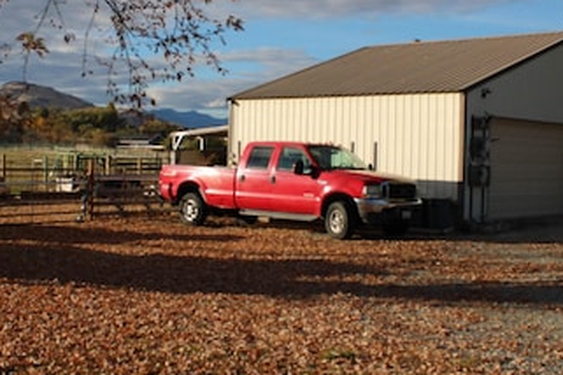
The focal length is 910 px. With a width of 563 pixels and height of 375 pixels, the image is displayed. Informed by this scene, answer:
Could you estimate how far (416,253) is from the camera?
14.9 meters

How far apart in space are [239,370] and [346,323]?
2.22m

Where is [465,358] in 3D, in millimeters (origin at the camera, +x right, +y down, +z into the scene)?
(1488, 1380, 7434)

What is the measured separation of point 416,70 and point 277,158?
675cm

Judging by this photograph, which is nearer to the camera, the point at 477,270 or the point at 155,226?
the point at 477,270

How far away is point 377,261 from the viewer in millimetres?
13624

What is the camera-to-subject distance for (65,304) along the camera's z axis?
956 centimetres

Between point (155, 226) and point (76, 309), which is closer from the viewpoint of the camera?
point (76, 309)

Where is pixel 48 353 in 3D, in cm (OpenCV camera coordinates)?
(-185, 131, 726)

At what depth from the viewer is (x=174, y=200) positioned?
19657 mm

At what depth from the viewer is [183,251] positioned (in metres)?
14.8

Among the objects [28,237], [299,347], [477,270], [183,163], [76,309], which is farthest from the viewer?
[183,163]

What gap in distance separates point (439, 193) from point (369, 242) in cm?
417

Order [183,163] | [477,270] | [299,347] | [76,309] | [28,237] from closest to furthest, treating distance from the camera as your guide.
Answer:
[299,347]
[76,309]
[477,270]
[28,237]
[183,163]

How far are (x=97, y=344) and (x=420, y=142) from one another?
13.8 meters

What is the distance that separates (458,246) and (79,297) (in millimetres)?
8222

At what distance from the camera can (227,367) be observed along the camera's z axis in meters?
6.91

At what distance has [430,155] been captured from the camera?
20151mm

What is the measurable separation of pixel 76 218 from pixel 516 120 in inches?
412

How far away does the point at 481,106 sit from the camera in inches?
791

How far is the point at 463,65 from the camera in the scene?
22393mm

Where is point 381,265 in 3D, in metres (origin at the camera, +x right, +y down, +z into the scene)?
(1.44, 1.13, 13.25)
